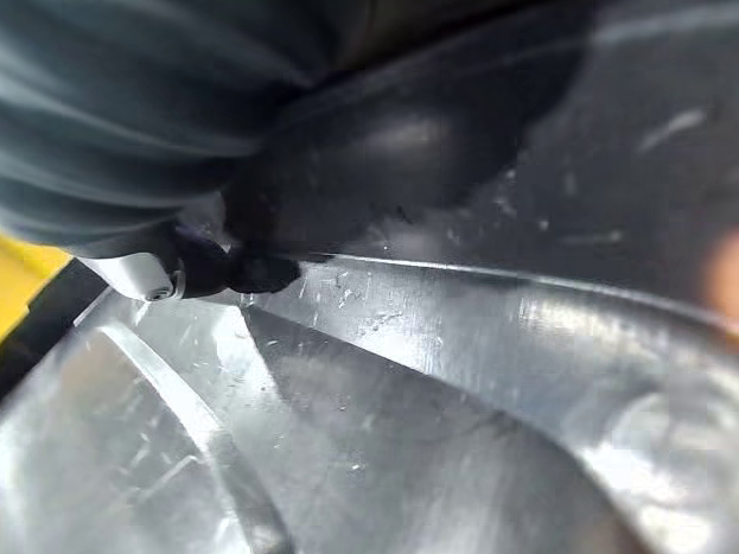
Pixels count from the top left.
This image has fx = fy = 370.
Input: Work out how far the spot at pixel <144, 424> is from the camera's viewpoint. Report lengths in cm.
Output: 12.4 centimeters
Input: How much more depth does the spot at pixel <382, 508> have than the spot at pixel <714, 48>? Report lengths in cm.
Output: 2.2 centimeters
Input: What distance is the spot at pixel <478, 128> from the camera at? Report lengths in cm.
Output: 7.8 centimeters
Input: Compare the spot at pixel <338, 196> with the spot at pixel <599, 87>: which one is closer to the camera?
Output: the spot at pixel <599, 87>
Input: Estimate depth: the spot at pixel <532, 529>. Report lengths in cm.
Output: 7.5 centimeters
Input: Let me check the distance from the spot at pixel <714, 48> to the spot at pixel <532, 529>. Report lengths in cm.
Output: 9.2 centimeters
